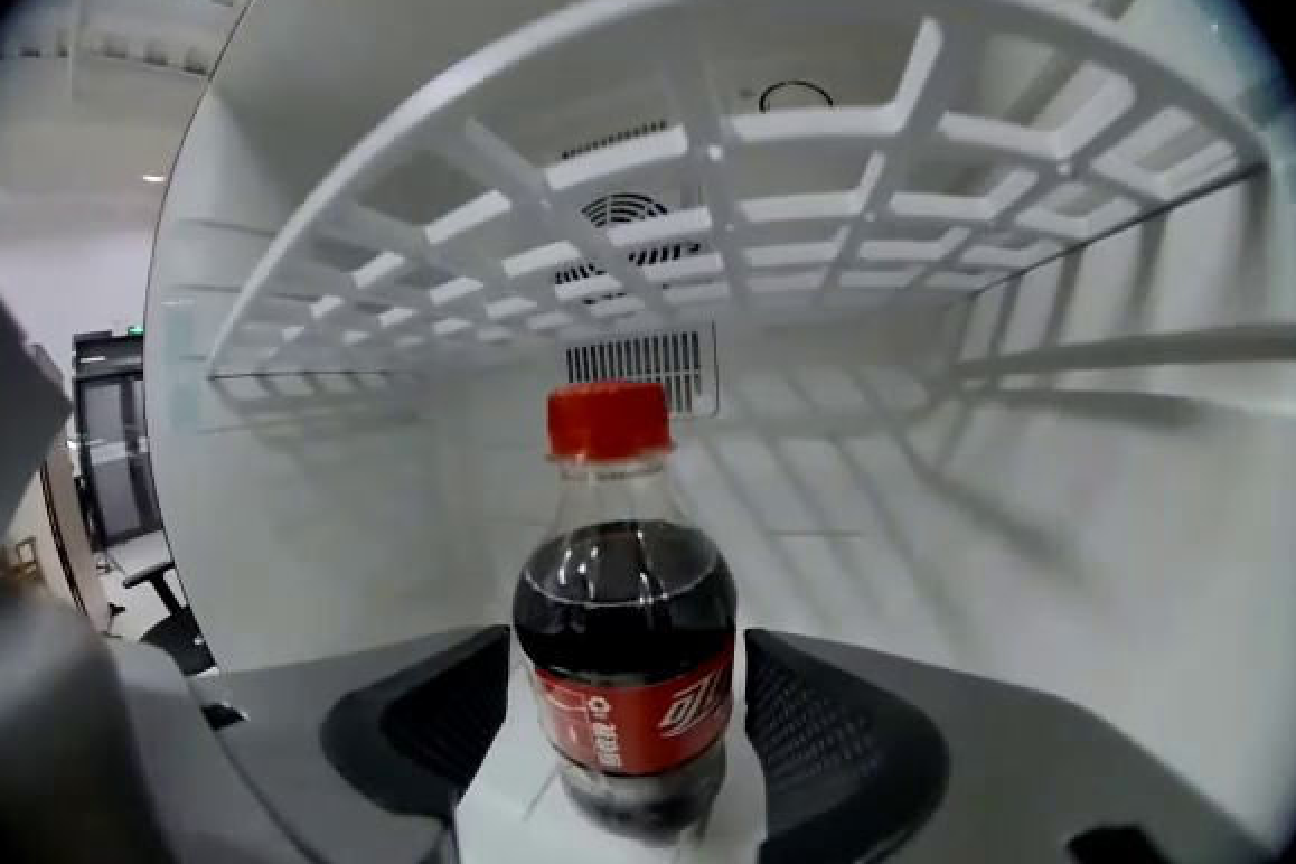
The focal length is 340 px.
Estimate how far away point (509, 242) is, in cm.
21.9
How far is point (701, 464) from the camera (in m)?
0.204
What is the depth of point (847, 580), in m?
0.179
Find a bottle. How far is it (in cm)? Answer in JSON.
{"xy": [623, 607], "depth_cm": 6.4}
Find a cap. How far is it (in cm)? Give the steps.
Pixel: (594, 419)
Endpoints: (609, 381), (609, 459)
Apparent size = 459 − 381 = 78 px
Actual size ≈ 1.7 cm
Depth = focal length × actual size ÷ apparent size = 340 × 1.7 ÷ 78 = 7.4 cm
